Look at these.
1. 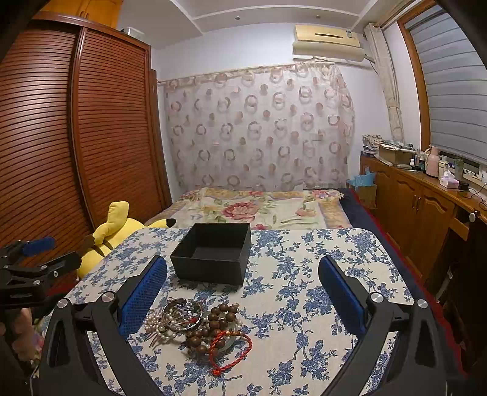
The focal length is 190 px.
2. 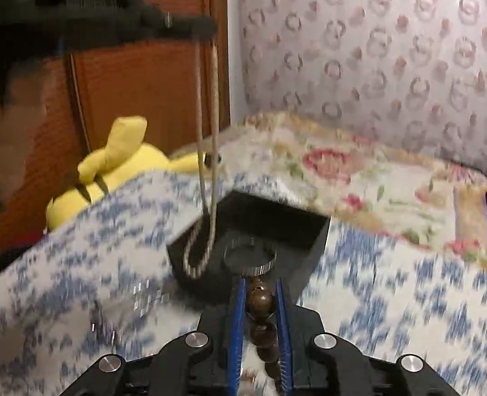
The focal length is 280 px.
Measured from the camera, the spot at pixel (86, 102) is 0.8 m away.
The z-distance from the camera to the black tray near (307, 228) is 0.3 m.
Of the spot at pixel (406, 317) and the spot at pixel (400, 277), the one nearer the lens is the spot at pixel (406, 317).
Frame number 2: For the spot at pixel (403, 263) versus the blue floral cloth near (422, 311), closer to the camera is the blue floral cloth near (422, 311).
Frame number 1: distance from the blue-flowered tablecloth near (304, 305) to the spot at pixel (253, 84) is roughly 2.2 m
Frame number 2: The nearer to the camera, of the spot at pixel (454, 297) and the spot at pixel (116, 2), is the spot at pixel (116, 2).
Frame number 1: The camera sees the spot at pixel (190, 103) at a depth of 2.0 m.
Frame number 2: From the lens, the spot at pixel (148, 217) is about 0.4 m away.
